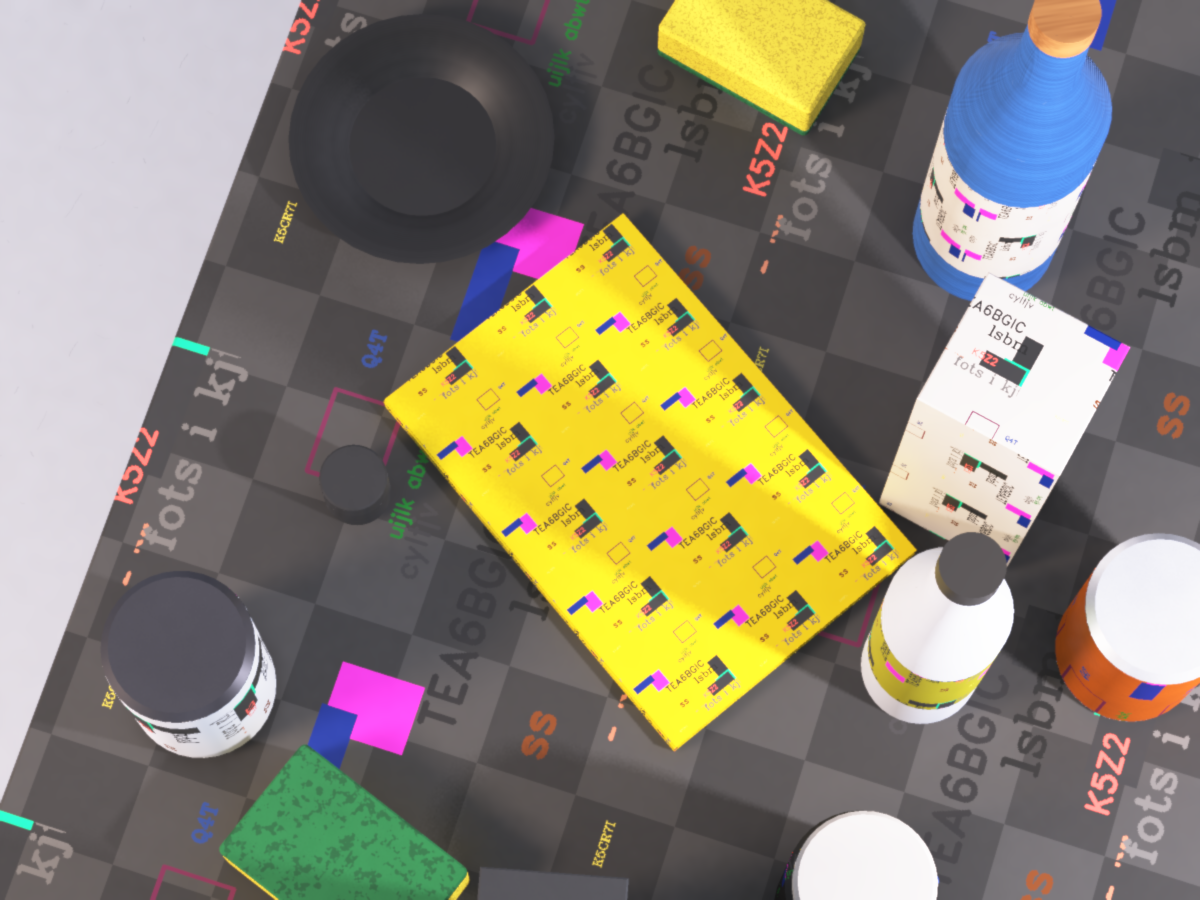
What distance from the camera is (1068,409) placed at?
1.44 metres

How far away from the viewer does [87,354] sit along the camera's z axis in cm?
243.6

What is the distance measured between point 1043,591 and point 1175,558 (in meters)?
0.12

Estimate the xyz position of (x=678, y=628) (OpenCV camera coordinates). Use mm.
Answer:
(40, 91, 1603)

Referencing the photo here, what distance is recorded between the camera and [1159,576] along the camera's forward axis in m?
1.51

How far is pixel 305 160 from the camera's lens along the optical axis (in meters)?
1.66

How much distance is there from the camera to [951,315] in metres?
1.66

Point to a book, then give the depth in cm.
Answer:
(649, 480), 162.3 cm

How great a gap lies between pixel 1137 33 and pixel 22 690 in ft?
3.50

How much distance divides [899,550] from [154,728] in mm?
390

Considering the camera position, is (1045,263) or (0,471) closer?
(1045,263)

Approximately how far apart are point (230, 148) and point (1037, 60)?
1.18m

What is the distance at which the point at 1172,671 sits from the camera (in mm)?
1496

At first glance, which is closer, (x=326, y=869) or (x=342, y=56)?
(x=326, y=869)

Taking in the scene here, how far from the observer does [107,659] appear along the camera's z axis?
1496mm

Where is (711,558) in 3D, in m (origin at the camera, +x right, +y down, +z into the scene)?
(0.057, 0.056, 1.612)

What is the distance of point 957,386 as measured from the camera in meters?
1.44

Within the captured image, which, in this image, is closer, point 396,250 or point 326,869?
point 326,869
